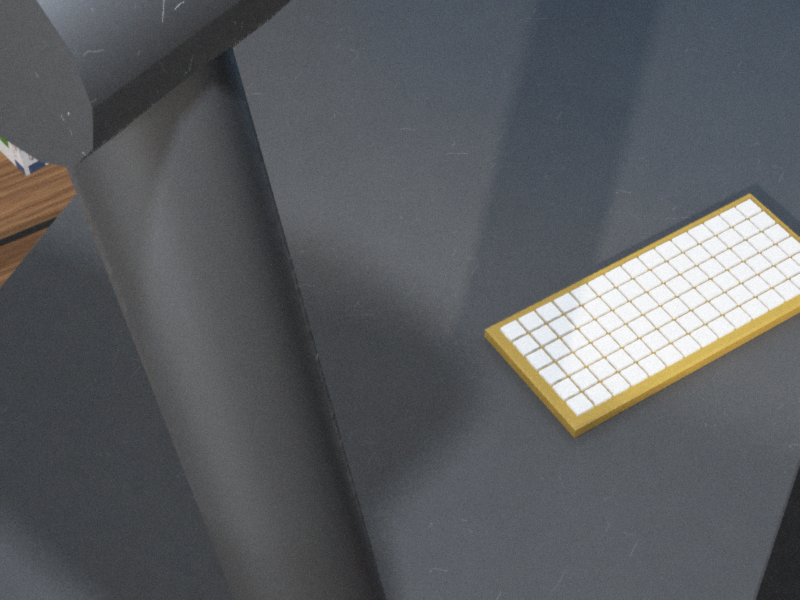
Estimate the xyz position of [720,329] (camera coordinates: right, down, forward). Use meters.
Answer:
(0.276, 0.025, 1.319)

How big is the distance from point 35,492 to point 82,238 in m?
0.282

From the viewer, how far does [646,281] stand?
135.7 centimetres

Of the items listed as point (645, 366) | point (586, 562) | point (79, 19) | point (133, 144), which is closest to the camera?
point (79, 19)

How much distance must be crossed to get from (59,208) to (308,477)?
4.131ft

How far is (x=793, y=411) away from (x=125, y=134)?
824mm

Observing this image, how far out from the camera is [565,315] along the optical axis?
4.384 feet

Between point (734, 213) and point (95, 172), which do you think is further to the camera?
point (734, 213)

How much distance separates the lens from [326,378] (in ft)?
4.308

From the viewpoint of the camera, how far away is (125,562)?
119.7cm

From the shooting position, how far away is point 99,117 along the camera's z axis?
0.556 meters

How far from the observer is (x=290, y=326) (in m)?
0.703

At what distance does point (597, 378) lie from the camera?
50.80 inches

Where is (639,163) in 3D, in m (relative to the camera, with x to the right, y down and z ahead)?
(0.231, -0.132, 1.479)

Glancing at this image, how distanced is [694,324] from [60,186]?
95.3cm

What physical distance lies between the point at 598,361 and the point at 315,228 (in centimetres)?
30.4

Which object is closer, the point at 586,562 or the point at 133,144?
the point at 133,144

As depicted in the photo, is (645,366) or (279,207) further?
(279,207)

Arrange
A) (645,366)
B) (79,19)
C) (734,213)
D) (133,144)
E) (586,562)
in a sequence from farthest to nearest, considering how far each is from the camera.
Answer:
(734,213), (645,366), (586,562), (133,144), (79,19)

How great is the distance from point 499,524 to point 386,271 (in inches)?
11.26

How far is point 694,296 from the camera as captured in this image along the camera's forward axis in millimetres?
1344

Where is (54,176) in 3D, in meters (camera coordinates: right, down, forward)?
(-0.445, -0.159, 1.973)

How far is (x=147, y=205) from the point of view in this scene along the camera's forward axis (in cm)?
62.5
